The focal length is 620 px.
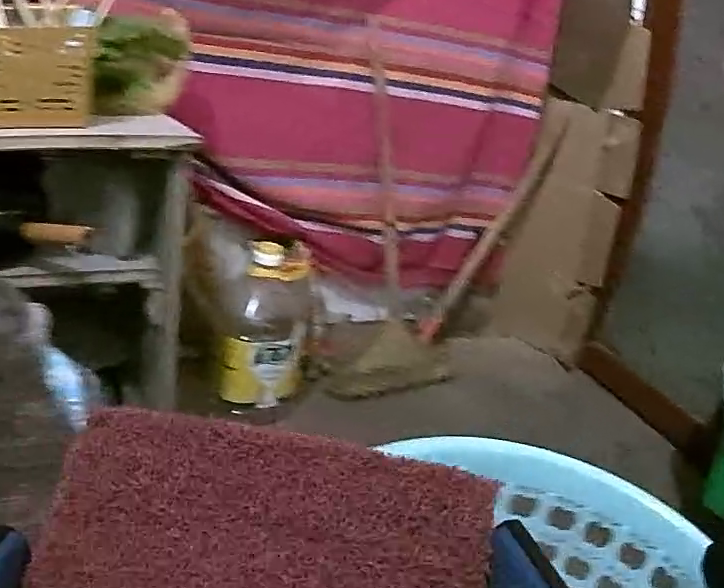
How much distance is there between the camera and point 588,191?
1597 mm

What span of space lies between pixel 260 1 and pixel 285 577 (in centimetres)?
120.2

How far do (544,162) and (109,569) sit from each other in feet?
5.412

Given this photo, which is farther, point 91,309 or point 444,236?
point 444,236

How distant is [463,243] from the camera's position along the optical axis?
1569 mm

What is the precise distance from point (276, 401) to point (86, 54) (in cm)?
71.0

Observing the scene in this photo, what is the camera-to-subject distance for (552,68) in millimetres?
1538

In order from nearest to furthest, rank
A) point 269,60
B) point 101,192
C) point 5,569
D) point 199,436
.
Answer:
point 5,569, point 199,436, point 101,192, point 269,60

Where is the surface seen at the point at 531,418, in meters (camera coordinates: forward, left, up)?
(1.373, -0.397, -0.275)

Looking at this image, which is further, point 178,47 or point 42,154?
point 178,47

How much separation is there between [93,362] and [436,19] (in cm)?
104.2

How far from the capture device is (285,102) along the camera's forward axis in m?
1.228

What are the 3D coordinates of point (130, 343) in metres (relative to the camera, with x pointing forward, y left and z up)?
(0.961, 0.377, -0.077)

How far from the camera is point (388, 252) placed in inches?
55.10

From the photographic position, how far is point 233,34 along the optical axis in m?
1.115

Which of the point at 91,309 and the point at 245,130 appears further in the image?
the point at 245,130

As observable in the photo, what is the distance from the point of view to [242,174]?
1.238m

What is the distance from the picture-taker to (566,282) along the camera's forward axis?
5.463 ft

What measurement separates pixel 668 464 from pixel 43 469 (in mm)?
1438

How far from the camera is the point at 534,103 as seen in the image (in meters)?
1.512

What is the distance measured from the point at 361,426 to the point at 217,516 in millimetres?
1125

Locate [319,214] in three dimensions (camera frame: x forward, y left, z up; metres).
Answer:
(1.346, 0.090, 0.174)

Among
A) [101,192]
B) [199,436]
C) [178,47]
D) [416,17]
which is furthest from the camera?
[416,17]
